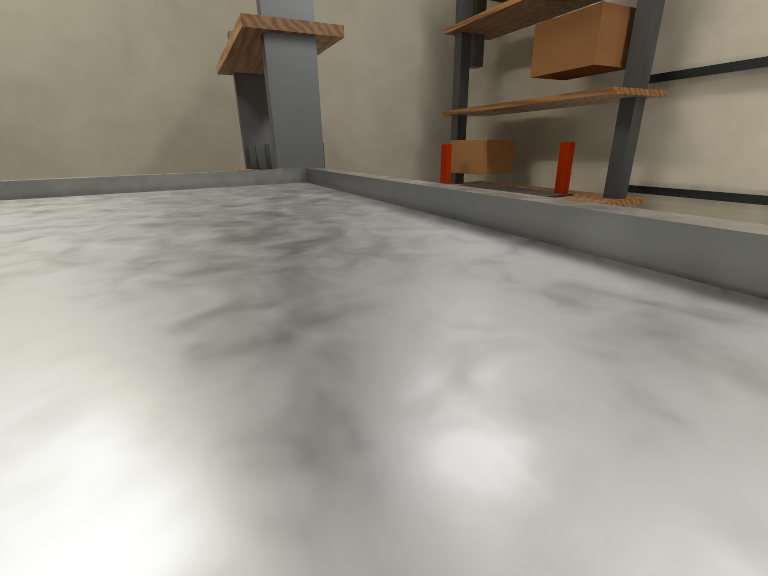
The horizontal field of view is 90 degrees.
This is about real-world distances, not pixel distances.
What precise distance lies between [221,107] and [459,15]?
2.177 metres

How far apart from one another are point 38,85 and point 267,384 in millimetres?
3799

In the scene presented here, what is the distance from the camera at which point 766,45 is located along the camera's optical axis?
2040mm

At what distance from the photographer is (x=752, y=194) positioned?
2167mm

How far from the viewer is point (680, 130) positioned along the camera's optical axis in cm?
245.4

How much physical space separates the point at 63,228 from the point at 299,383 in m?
0.546

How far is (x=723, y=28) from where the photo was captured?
2.183 metres

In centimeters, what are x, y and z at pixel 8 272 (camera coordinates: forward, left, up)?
(33.4, 32.7, 1.4)

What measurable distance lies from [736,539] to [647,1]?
3048 millimetres

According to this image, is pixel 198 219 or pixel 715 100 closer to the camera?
pixel 198 219

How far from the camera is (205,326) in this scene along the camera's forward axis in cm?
22.4

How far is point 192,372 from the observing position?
17.8cm

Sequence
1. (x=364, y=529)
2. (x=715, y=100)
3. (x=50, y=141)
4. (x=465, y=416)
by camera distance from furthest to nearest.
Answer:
(x=50, y=141), (x=715, y=100), (x=465, y=416), (x=364, y=529)

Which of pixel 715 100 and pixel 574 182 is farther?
pixel 574 182

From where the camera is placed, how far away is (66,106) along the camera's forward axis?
2815 mm

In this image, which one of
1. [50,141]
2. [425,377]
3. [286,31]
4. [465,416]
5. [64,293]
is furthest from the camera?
[50,141]

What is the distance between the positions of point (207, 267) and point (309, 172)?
32.18 inches

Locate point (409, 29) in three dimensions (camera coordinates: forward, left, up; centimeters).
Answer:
(376.5, -25.1, 254.1)

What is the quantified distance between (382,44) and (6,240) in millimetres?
3990

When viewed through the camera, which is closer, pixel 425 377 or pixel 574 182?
pixel 425 377

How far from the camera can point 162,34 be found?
2.936 m

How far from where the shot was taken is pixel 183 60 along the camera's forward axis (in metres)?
3.042

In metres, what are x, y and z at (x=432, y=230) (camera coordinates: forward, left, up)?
(0.464, -0.059, 0.070)
